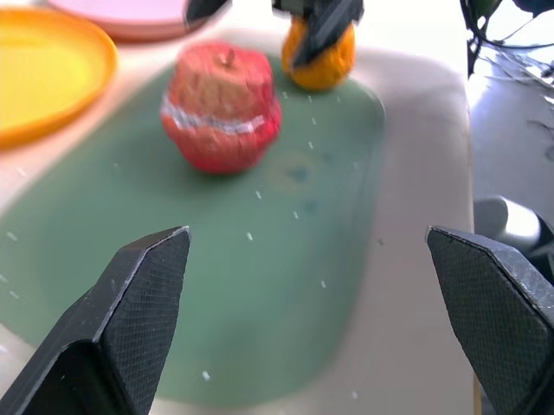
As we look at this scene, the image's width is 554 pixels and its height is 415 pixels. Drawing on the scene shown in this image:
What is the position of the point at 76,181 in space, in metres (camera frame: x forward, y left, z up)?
(0.220, 0.129, 0.018)

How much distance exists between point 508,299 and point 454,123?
0.293m

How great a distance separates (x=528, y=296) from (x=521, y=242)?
41.8cm

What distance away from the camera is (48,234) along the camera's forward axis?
0.192 meters

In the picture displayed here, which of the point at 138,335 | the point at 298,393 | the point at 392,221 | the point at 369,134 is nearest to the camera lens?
the point at 138,335

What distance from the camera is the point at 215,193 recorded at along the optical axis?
0.738 feet

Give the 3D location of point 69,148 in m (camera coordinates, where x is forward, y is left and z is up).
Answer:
(0.241, 0.147, 0.043)

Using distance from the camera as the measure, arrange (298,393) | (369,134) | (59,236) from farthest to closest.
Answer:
(369,134), (59,236), (298,393)

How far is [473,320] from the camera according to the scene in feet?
0.260

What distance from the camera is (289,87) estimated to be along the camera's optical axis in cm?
31.7

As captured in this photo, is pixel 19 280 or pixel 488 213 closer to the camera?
pixel 19 280

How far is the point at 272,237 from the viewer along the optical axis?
8.12 inches

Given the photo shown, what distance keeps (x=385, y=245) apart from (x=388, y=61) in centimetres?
25.8

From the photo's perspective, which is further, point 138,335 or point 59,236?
point 59,236

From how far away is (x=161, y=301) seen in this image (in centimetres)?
7.9

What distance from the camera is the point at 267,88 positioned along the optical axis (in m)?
0.202

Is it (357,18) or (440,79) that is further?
(440,79)

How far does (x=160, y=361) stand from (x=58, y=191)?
0.596ft

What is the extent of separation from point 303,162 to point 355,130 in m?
0.065

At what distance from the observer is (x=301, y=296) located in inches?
7.16

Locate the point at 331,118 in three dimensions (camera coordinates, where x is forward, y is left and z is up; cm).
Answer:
(29.3, -4.7, 7.7)

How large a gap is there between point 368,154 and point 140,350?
0.234m

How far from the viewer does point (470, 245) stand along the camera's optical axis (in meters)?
0.080
